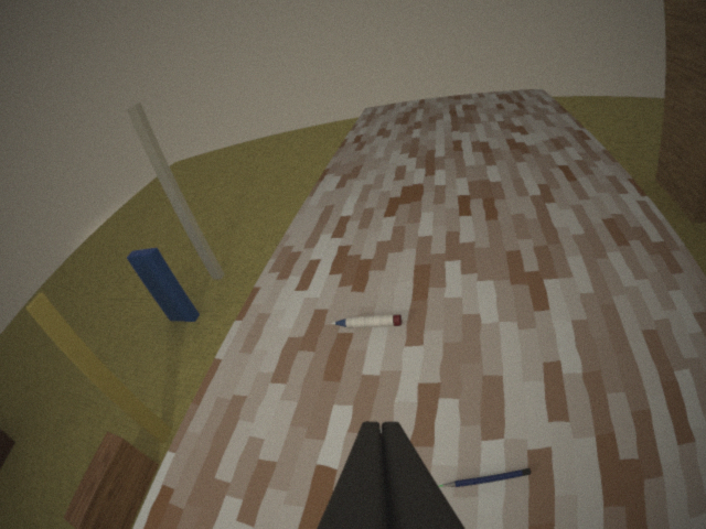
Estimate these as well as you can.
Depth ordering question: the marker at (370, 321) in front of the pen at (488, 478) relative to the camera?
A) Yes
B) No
B
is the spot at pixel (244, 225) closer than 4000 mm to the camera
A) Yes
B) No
A
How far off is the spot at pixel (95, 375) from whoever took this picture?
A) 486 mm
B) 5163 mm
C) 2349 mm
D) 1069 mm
D
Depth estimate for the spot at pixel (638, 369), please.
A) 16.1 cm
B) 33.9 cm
B
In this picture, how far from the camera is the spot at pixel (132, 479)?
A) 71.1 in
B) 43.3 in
B
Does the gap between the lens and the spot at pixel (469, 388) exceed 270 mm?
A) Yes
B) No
A
